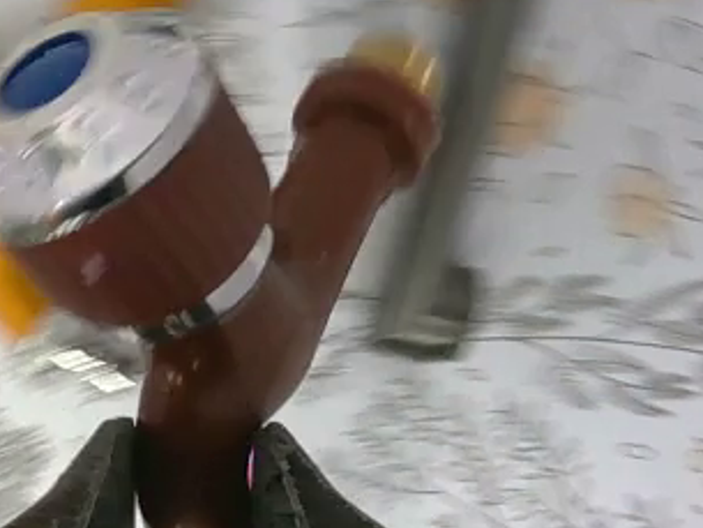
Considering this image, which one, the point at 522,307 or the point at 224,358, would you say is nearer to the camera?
the point at 224,358

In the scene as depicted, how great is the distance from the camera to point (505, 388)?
0.790ft

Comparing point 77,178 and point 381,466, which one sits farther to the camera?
point 381,466

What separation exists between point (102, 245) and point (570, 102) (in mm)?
148

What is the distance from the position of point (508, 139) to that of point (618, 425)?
80mm

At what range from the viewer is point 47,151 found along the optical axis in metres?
0.106

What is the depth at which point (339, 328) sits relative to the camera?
9.30 inches

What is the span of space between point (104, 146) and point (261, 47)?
0.124 metres

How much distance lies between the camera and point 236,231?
119mm

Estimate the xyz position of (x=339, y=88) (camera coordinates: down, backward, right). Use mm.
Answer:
(-30, -162, -3)

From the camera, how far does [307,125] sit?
0.164 m

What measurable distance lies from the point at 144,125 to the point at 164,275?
0.066ft

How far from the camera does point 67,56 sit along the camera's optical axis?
11.2cm

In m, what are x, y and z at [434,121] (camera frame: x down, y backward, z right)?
(-0.025, -0.166, 0.014)

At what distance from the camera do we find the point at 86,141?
4.14 inches

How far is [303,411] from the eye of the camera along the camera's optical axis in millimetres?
240

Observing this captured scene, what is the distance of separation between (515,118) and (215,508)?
0.429 ft

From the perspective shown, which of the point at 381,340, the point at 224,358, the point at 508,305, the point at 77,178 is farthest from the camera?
the point at 508,305

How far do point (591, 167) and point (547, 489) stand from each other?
3.34 inches

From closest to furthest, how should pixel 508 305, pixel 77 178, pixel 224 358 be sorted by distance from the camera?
1. pixel 77 178
2. pixel 224 358
3. pixel 508 305

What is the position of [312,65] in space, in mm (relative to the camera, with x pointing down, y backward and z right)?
(-48, -223, -10)

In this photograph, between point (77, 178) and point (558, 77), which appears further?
point (558, 77)

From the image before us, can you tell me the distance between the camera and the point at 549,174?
230mm
